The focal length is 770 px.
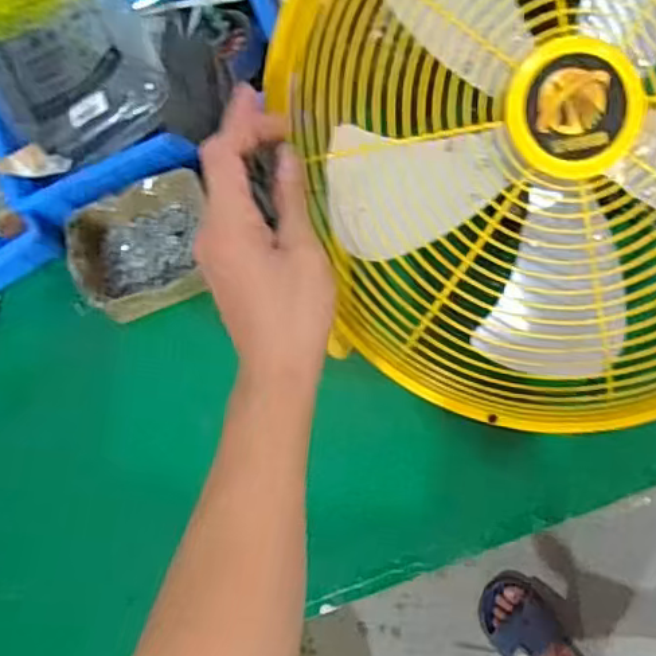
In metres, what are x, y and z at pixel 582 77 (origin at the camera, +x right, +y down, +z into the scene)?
(0.154, -0.146, 0.462)

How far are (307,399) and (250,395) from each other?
32 mm

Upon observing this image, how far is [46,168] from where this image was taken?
0.79 meters

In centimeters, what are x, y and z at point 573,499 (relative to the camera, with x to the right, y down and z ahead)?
(23.7, 16.6, 70.0)

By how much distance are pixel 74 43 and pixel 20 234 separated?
183mm

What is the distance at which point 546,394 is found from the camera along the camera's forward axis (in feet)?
1.64

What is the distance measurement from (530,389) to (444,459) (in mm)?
251

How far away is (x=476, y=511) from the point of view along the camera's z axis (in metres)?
0.72

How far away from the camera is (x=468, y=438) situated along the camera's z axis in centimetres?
73.6

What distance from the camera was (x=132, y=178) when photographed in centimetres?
79.9

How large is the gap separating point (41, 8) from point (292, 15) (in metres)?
0.36

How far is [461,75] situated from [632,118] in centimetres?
14.4

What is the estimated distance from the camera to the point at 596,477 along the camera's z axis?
0.70 meters

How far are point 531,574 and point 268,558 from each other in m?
1.05

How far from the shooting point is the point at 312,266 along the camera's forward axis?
17.53 inches

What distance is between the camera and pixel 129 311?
786 mm

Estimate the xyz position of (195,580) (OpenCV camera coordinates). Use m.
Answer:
(-0.066, 0.131, 0.396)

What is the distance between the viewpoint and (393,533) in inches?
28.50
